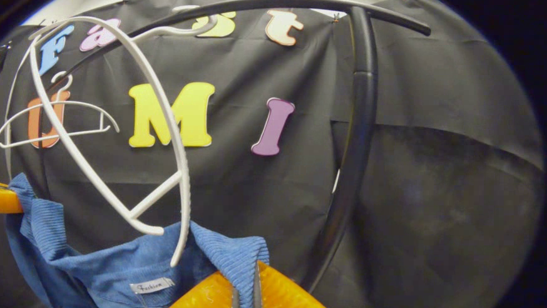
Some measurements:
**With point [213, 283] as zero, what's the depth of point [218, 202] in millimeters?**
737 millimetres.

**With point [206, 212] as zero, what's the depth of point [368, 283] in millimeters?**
-257 millimetres.

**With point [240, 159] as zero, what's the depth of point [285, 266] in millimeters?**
153 millimetres.

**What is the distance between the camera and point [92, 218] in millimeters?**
594 millimetres.

